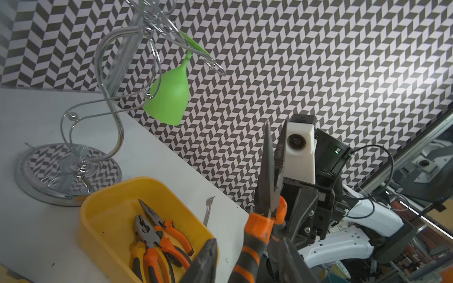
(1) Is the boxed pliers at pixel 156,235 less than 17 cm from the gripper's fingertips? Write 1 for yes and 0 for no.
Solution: 0
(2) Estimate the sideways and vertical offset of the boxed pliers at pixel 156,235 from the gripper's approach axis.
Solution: left 17.0 cm / down 20.2 cm
